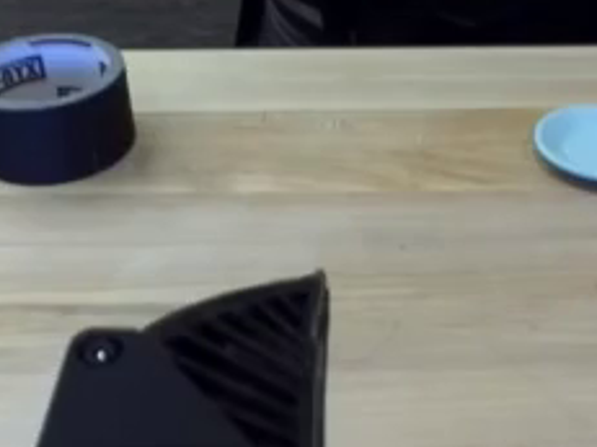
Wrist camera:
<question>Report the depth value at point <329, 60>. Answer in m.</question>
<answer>Roughly 0.65 m from the viewpoint.</answer>
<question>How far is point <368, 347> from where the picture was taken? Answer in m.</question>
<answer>Roughly 0.42 m.</answer>
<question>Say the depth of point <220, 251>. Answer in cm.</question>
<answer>The camera is 48 cm from point <220, 251>.</answer>
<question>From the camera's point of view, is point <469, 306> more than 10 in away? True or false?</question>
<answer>true</answer>
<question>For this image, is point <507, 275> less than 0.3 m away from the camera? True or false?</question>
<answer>false</answer>
